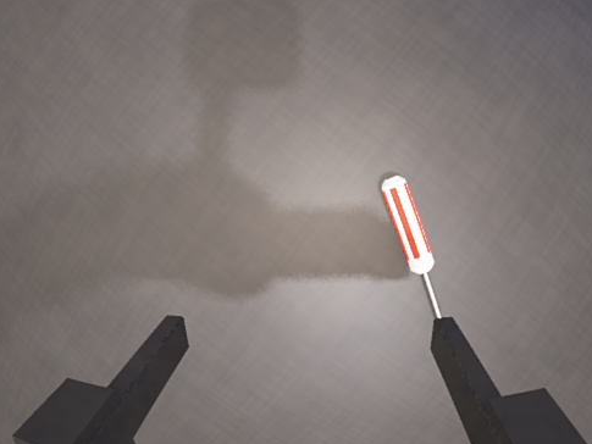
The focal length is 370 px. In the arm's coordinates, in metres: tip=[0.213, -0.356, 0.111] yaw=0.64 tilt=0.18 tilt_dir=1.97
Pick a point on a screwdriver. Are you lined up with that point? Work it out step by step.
Screwdriver: pixel (410, 231)
Where the gripper would land: (308, 296)
Error right in the image ≈ 0.056 m
Error up in the image ≈ 0.040 m
Image right, in the arm's axes = (cos(yaw), sin(yaw)) = (cos(0.64), sin(0.64)) = (0.802, 0.597)
Image up, in the arm's axes = (-sin(yaw), cos(yaw)) = (-0.597, 0.802)
Move = error right × image right + error up × image up = 0.056 × (0.802, 0.597) + 0.040 × (-0.597, 0.802) = (0.021, 0.066) m
Target = tip + move = (0.213, -0.356) + (0.021, 0.066) = (0.234, -0.290) m
Distance to move = √(0.021² + 0.066²) = 0.069 m
Lined up (within 0.02 m)? 0.069 ≥ 0.02, so no
